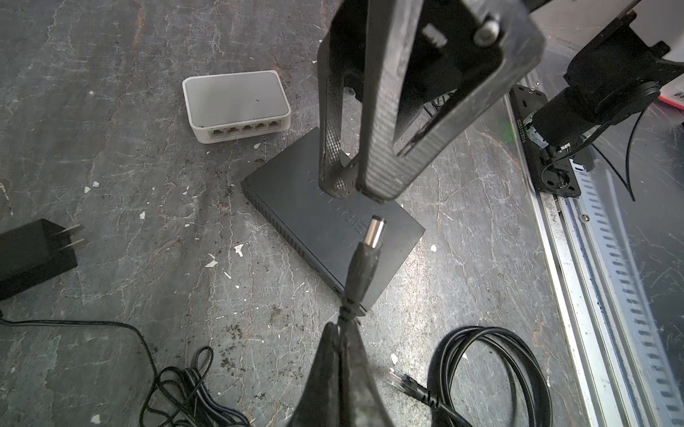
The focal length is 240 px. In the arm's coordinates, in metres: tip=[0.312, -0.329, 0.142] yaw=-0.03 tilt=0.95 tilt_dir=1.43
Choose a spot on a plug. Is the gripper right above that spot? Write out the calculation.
Plug: pixel (373, 235)
Where the gripper would land: (315, 337)
Offset right in the image ≈ 0.006 m
Offset up in the image ≈ 0.029 m
Image right, in the arm's axes = (cos(yaw), sin(yaw)) = (cos(-0.03), sin(-0.03)) = (1.000, -0.030)
Image up, in the arm's axes = (-sin(yaw), cos(yaw)) = (0.030, 1.000)
Move = offset right × image right + offset up × image up = 0.006 × (1.000, -0.030) + 0.029 × (0.030, 1.000) = (0.007, 0.029) m
Goal = tip + move = (0.312, -0.329) + (0.007, 0.029) = (0.319, -0.300) m
Length of the move = √(0.007² + 0.029²) = 0.030 m
Lined up (within 0.02 m)? 0.030 ≥ 0.02, so no
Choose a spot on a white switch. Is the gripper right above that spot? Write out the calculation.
White switch: pixel (237, 103)
Where the gripper would land: (315, 337)
Offset right in the image ≈ -0.095 m
Offset up in the image ≈ 0.212 m
Image right, in the arm's axes = (cos(yaw), sin(yaw)) = (cos(-0.03), sin(-0.03)) = (1.000, -0.030)
Image up, in the arm's axes = (-sin(yaw), cos(yaw)) = (0.030, 1.000)
Move = offset right × image right + offset up × image up = -0.095 × (1.000, -0.030) + 0.212 × (0.030, 1.000) = (-0.089, 0.215) m
Goal = tip + move = (0.312, -0.329) + (-0.089, 0.215) = (0.223, -0.114) m
Length of the move = √((-0.089)² + 0.215²) = 0.233 m
Lined up (within 0.02 m)? 0.233 ≥ 0.02, so no
